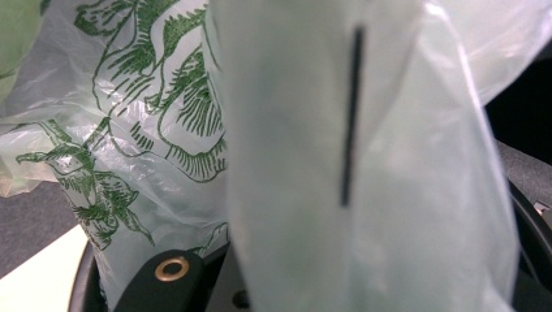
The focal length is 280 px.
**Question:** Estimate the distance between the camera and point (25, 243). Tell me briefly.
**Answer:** Estimated at 103.4 centimetres.

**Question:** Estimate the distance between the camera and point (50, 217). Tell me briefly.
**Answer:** Estimated at 109.8 centimetres.

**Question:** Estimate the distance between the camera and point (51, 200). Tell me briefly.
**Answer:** Estimated at 114.0 centimetres.

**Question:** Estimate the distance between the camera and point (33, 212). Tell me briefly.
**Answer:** Estimated at 110.7 centimetres.

